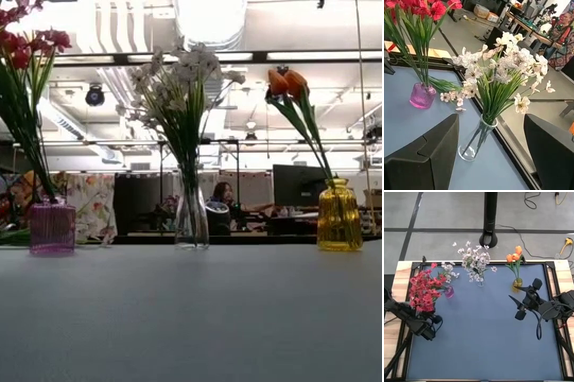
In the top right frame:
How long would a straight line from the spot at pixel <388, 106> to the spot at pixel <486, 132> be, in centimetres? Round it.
30 centimetres

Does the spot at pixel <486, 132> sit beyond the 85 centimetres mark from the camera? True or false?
False

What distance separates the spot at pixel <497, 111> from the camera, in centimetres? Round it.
37 centimetres

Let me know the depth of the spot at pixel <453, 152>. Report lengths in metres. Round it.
0.09 metres

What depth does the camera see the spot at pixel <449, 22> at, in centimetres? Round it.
390 centimetres

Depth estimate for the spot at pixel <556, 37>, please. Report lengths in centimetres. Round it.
342 centimetres

